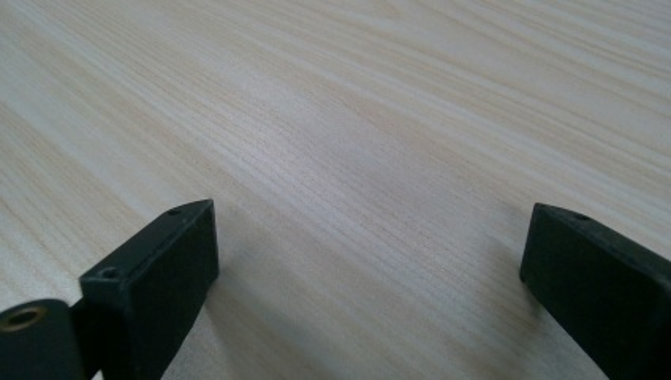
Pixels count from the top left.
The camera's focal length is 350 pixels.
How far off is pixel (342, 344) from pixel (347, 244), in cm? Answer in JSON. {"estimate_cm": 2.8}
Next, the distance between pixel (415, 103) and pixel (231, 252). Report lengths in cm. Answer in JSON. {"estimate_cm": 8.5}
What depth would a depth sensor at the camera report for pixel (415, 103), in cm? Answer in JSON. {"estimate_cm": 13.1}
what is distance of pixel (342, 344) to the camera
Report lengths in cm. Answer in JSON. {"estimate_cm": 9.2}
